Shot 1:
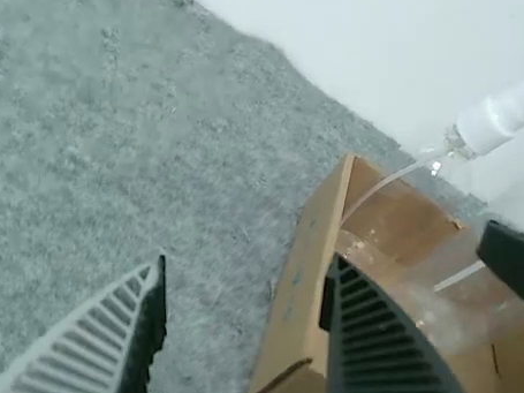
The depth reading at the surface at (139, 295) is 11.3 cm.
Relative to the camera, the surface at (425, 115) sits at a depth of 54.4 cm.
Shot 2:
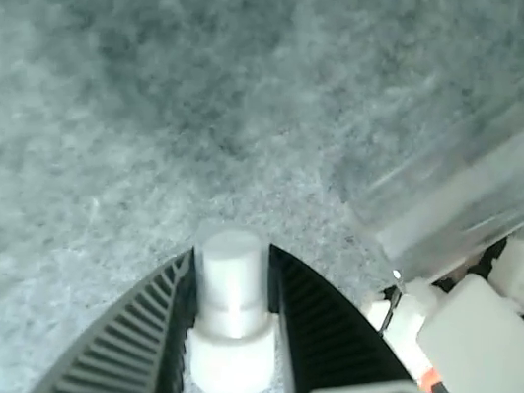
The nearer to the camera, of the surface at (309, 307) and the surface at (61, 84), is the surface at (309, 307).
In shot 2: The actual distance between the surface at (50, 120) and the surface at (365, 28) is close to 10.8 cm.
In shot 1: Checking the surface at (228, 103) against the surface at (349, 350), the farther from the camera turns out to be the surface at (228, 103).
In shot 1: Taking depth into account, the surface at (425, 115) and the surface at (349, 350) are 47.5 cm apart.
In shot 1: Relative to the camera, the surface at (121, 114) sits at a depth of 34.2 cm.
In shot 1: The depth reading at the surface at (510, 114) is 26.2 cm.
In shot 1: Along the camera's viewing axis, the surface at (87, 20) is 38.6 cm out.
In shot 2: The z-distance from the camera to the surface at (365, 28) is 15.6 cm.
